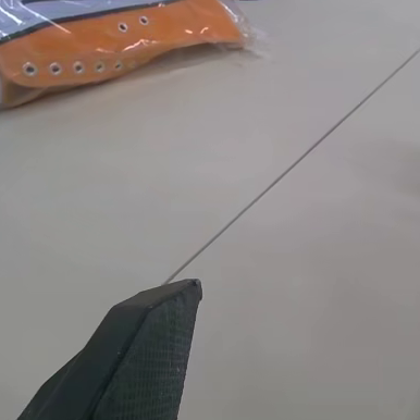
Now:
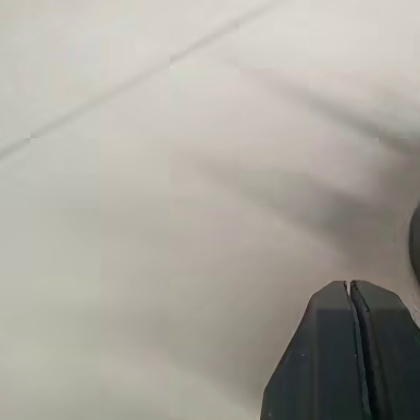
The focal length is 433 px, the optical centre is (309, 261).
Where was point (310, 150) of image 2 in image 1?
[415, 255]
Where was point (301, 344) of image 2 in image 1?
on the gripper
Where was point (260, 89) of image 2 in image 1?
[361, 193]
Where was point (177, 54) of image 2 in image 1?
[282, 169]
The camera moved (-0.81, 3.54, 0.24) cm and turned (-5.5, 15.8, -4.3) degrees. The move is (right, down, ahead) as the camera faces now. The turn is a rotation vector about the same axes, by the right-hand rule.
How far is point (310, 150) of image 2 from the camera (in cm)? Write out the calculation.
Same point in image 1: (415, 255)
Lens distortion: small
Without the rotation = (415, 255) rotated by (5.5, -15.8, 4.3) degrees = (295, 217)
Parallax in y = 217 − 150 = 67 px
Pixels from centre = 217 − 261 = -44 px
Depth = (focal length × move down − pixels from centre × move ahead) / parallax = (433 × 3.54 − (-44) × 0.24) / 67 = (1532.82 − (-10.56)) / 67 = 1543.38 / 67 = 23.0 cm
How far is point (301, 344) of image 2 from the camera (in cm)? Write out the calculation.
Same point in image 1: it moves with the camera, so can't triangulate
Depth ≈ 7.0 cm
